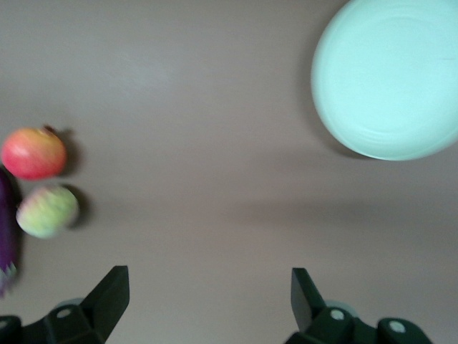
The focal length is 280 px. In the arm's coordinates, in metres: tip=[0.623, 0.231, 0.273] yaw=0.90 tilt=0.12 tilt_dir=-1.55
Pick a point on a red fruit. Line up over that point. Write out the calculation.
Red fruit: at (33, 153)
Where the gripper would land: (238, 178)
Error right in the picture ≈ -0.282 m
Error up in the picture ≈ 0.046 m
Picture right, in the arm's axes = (cos(yaw), sin(yaw)) = (cos(0.90), sin(0.90)) = (0.622, 0.783)
Picture up, in the arm's axes = (-sin(yaw), cos(yaw)) = (-0.783, 0.622)
Move = error right × picture right + error up × picture up = -0.282 × (0.622, 0.783) + 0.046 × (-0.783, 0.622) = (-0.211, -0.192) m
New position = tip + move = (0.623, 0.231) + (-0.211, -0.192) = (0.412, 0.039) m
Length of the move = √((-0.211)² + (-0.192)²) = 0.285 m
Already lined up (within 0.02 m)? 0.285 ≥ 0.02, so no
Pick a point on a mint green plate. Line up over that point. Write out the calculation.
Mint green plate: at (385, 64)
Where the gripper would land: (238, 178)
Error right in the picture ≈ 0.204 m
Error up in the picture ≈ 0.161 m
Picture right, in the arm's axes = (cos(yaw), sin(yaw)) = (cos(0.90), sin(0.90)) = (0.622, 0.783)
Picture up, in the arm's axes = (-sin(yaw), cos(yaw)) = (-0.783, 0.622)
Move = error right × picture right + error up × picture up = 0.204 × (0.622, 0.783) + 0.161 × (-0.783, 0.622) = (0.001, 0.260) m
New position = tip + move = (0.623, 0.231) + (0.001, 0.260) = (0.624, 0.491) m
Length of the move = √(0.001² + 0.260²) = 0.260 m
Already lined up (within 0.02 m)? 0.260 ≥ 0.02, so no
